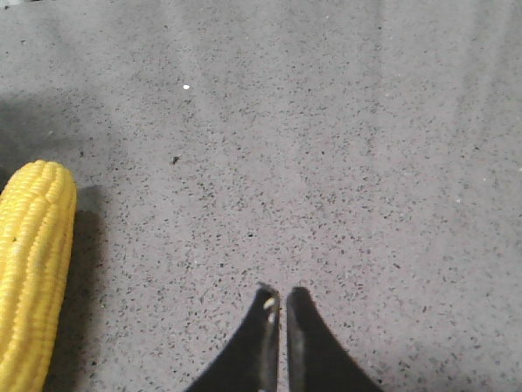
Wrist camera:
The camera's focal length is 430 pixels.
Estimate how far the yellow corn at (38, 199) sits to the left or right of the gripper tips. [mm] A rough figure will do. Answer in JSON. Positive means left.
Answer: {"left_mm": 142}
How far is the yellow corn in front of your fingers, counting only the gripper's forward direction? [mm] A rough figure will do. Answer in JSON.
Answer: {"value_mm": 141}
